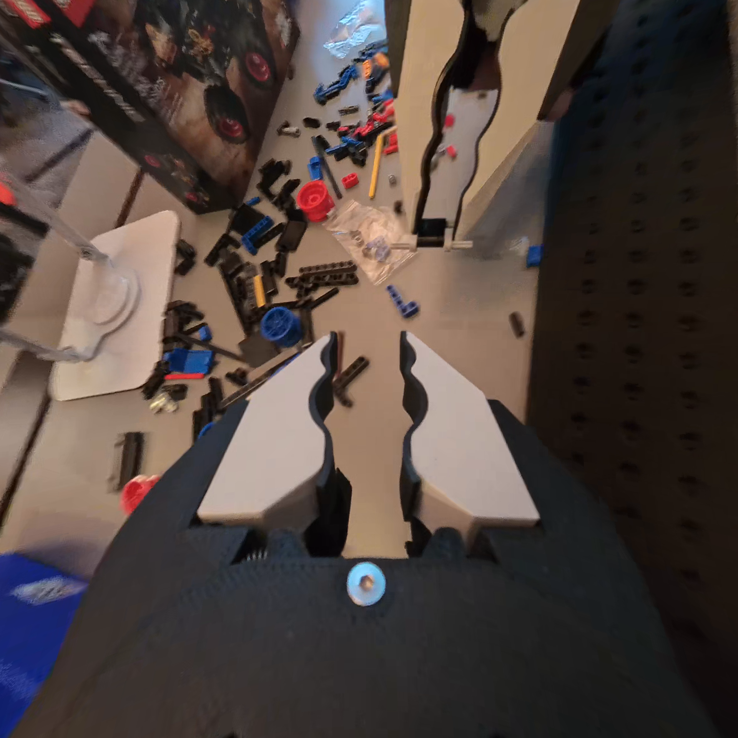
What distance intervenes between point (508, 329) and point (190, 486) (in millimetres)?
212

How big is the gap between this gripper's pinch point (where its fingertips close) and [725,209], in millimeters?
220

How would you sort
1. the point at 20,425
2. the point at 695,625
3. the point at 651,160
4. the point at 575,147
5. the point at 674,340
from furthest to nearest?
the point at 20,425 → the point at 575,147 → the point at 651,160 → the point at 674,340 → the point at 695,625

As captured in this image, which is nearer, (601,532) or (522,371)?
(601,532)

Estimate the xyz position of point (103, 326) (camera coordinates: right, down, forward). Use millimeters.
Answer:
(-305, -49, 356)

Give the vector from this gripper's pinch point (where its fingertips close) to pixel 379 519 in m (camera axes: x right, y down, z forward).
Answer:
(0.007, 0.120, 0.063)

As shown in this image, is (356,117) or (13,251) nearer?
(356,117)

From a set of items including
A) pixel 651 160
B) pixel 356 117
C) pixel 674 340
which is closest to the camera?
pixel 674 340

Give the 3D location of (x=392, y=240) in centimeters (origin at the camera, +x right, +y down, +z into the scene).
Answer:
(2.0, -11.1, 26.8)

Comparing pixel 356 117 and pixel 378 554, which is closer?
pixel 378 554

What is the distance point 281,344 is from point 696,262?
28.1 cm

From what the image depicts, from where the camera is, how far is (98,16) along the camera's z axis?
0.698 ft

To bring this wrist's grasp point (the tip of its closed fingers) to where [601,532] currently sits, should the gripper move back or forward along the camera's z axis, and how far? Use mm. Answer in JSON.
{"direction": "back", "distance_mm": 91}

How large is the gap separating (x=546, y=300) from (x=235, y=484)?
21.3cm

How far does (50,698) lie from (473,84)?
273 mm

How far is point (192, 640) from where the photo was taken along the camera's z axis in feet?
0.142

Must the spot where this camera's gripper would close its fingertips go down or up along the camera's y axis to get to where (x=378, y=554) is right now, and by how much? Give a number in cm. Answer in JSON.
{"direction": "down", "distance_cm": 14.1}

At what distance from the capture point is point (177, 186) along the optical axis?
32.6cm

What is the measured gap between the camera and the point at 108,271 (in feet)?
1.250

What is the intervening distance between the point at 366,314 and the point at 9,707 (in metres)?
0.466

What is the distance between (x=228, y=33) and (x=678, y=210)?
41.2 cm

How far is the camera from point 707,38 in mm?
207

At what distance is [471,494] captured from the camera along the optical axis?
0.067 meters

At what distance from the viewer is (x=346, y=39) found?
0.353 m

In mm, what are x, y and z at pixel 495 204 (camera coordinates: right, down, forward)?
(101, -131, 248)

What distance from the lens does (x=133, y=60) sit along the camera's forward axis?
23.4 centimetres

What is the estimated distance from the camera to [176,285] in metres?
0.347
